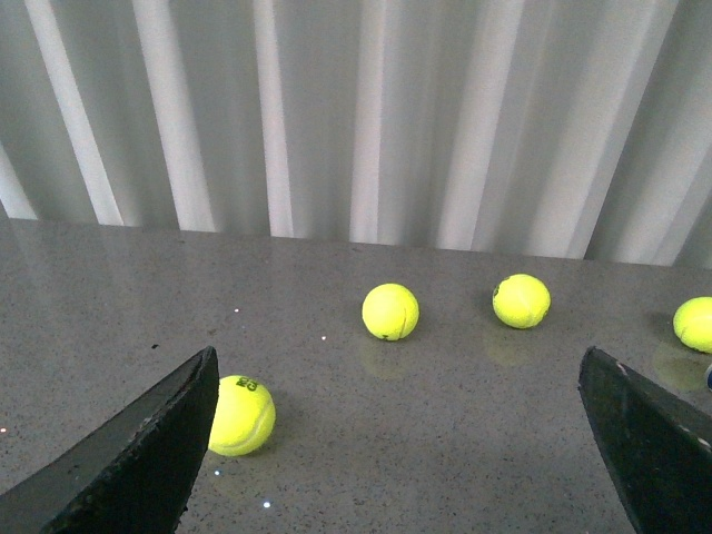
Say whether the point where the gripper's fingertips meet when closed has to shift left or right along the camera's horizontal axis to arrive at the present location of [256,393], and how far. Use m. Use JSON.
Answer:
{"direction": "left", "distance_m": 0.092}

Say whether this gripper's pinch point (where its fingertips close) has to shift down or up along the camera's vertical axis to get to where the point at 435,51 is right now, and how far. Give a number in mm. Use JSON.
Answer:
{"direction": "up", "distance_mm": 320}

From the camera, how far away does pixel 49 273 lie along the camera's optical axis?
2.010 feet

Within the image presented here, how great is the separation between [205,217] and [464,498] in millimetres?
576

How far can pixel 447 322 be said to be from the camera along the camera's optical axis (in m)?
0.57

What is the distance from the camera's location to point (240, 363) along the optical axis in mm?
483

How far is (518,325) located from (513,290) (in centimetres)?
4.5

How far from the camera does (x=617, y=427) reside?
0.09 metres

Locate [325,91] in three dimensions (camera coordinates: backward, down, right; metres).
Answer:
(-0.632, -0.260, -0.043)

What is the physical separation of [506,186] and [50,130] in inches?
28.15

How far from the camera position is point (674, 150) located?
0.63m

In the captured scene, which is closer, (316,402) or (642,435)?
(642,435)

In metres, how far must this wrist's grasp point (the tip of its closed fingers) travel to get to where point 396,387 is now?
0.38

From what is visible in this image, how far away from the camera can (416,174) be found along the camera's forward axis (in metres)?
0.69

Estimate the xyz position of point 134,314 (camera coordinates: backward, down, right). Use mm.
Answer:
(-545, 50, -273)

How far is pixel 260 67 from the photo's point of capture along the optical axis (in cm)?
59.6

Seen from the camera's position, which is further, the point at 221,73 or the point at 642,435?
the point at 221,73

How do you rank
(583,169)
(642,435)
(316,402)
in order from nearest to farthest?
(642,435) → (316,402) → (583,169)

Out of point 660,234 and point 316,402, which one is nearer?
point 316,402

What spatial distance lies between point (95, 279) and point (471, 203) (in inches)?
21.90

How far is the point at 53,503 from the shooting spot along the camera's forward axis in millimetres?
58

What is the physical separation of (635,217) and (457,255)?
28.6 cm

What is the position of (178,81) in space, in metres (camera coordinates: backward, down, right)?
(-0.609, -0.265, -0.244)

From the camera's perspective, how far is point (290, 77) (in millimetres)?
601

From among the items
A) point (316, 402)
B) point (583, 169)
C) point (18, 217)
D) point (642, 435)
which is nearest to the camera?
point (642, 435)

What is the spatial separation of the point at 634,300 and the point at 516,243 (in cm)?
19.5

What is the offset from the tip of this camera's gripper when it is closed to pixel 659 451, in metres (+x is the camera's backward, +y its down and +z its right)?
(0.025, 0.010, 0.044)
